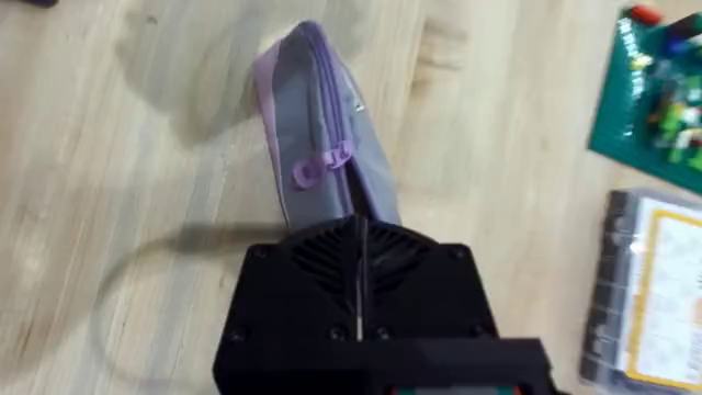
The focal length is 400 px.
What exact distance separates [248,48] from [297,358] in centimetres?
29.2

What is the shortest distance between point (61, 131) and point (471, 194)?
34.4 centimetres

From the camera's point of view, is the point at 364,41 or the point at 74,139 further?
the point at 364,41

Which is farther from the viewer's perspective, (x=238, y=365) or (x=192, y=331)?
(x=192, y=331)

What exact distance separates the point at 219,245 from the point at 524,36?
1.147ft

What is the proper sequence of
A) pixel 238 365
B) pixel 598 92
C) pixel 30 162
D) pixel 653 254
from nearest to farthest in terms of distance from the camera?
pixel 238 365 < pixel 30 162 < pixel 653 254 < pixel 598 92

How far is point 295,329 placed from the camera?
12.9 centimetres

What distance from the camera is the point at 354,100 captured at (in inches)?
11.45

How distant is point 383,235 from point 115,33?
285mm

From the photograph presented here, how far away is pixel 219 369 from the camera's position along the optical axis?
112 mm

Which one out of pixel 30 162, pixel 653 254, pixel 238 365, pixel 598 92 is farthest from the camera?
pixel 598 92

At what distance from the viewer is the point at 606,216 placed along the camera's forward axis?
409mm

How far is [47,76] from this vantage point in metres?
0.305

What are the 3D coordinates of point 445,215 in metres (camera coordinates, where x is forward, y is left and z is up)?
(0.371, -0.083, -0.022)

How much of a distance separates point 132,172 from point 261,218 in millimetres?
106

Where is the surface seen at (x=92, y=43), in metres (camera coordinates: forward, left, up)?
(0.313, 0.205, 0.116)

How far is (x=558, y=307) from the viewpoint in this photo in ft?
1.289

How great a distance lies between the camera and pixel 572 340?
39.5cm

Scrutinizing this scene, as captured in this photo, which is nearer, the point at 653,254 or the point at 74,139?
the point at 74,139

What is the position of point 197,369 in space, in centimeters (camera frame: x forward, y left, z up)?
(32.0, 12.6, -14.2)

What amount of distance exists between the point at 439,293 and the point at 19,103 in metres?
0.339

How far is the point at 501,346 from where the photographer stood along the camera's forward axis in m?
0.110

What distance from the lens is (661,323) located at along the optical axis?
14.74 inches
